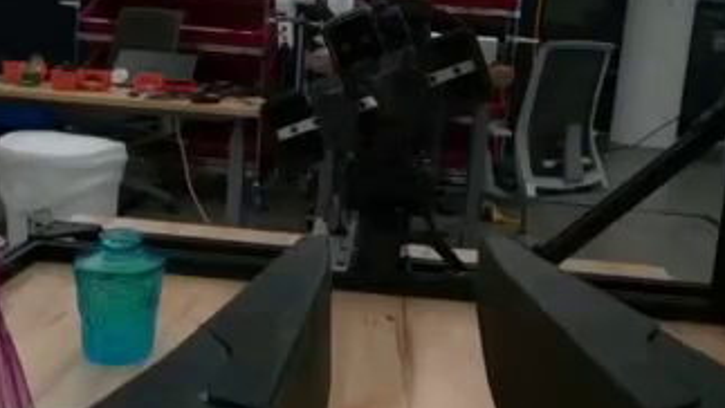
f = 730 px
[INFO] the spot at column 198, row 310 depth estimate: 67 centimeters
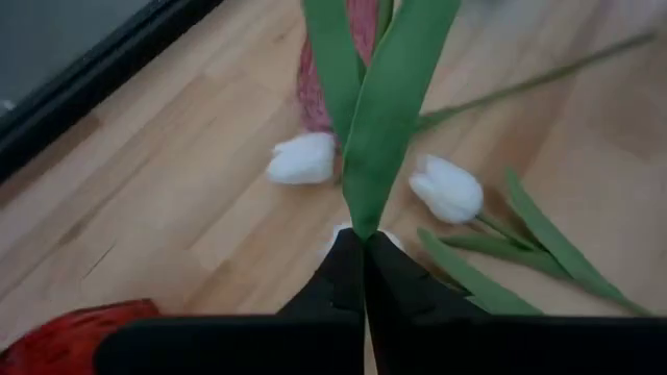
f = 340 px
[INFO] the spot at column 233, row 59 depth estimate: 26 centimeters
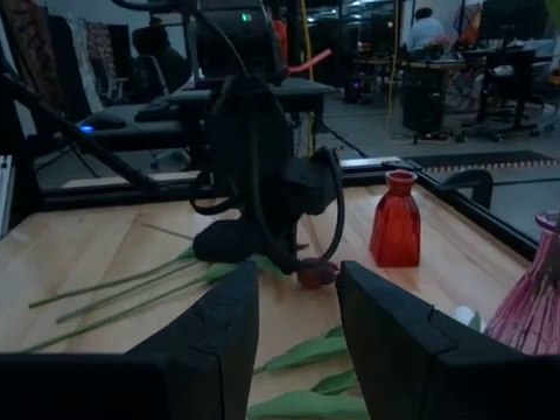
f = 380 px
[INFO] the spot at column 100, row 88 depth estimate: 390 centimeters
